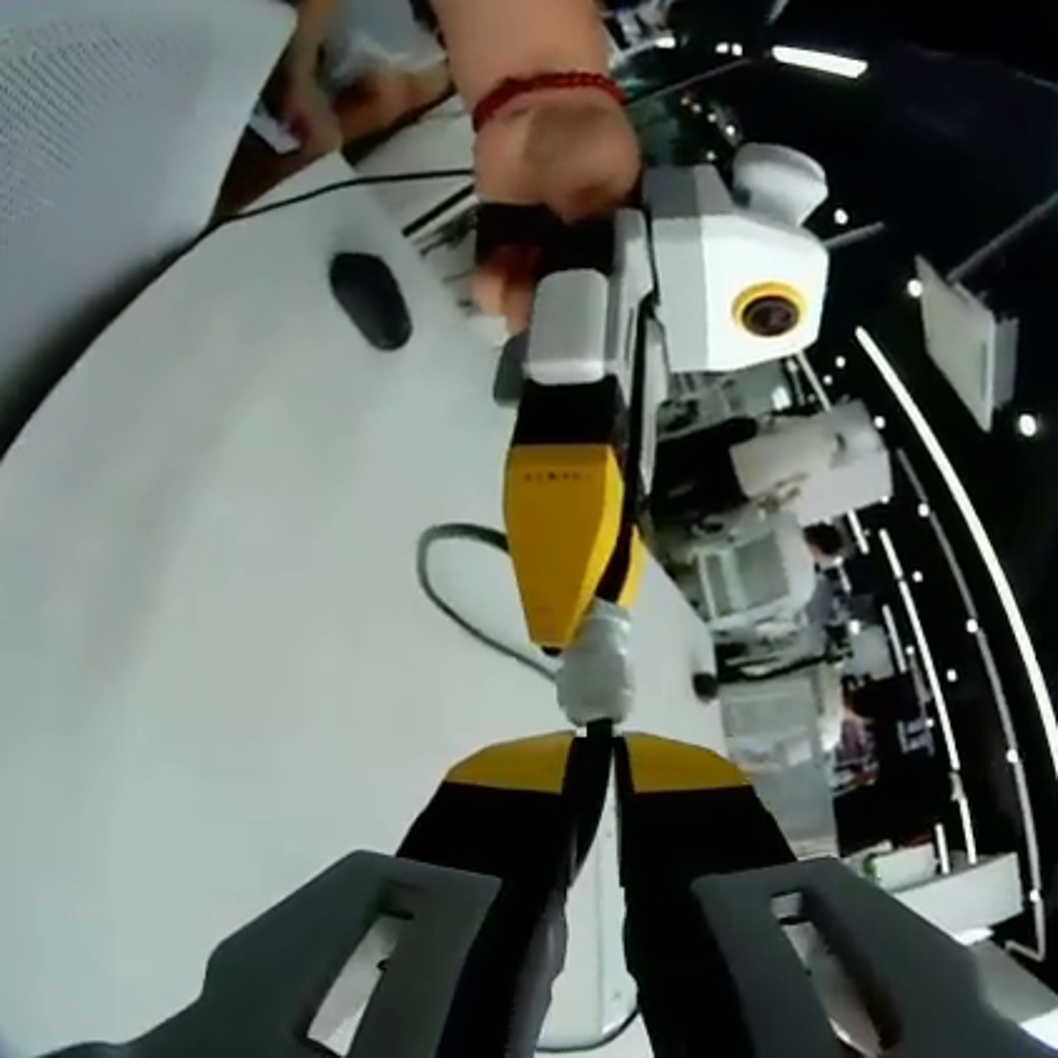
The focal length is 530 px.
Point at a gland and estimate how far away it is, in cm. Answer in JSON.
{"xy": [597, 663], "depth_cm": 11.6}
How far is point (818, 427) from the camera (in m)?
3.478
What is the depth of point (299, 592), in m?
0.285
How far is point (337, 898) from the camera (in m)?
0.045
